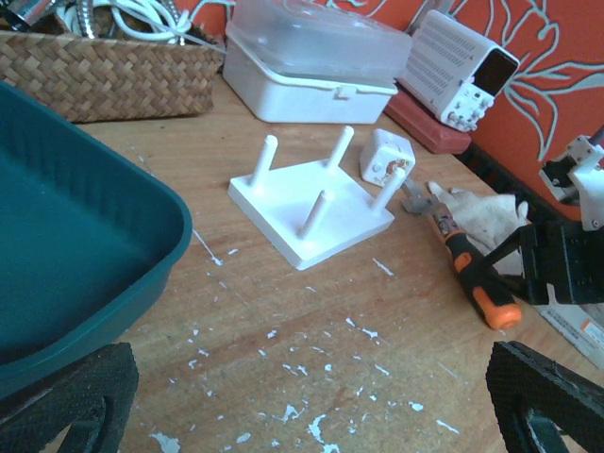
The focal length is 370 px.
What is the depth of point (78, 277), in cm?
25.2
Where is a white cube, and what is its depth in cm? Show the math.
Position in the image: (387, 153)
Endpoints: (377, 184), (397, 135)
Apparent size = sqrt((397 - 377)^2 + (184 - 135)^2) = 53 px
Actual size: about 7.2 cm
Depth = focal length * actual size / apparent size = 370 * 7.2 / 53 = 50.3 cm
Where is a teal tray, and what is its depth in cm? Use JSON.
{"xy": [95, 233], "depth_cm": 28.0}
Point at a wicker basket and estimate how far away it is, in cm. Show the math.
Position in the image: (91, 80)
Endpoints: (103, 120), (110, 40)
Apparent size = sqrt((110 - 103)^2 + (120 - 40)^2) = 80 px
Actual size: about 7.9 cm
Depth = focal length * actual size / apparent size = 370 * 7.9 / 80 = 36.5 cm
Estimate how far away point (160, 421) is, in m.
0.212
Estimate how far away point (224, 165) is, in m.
0.412
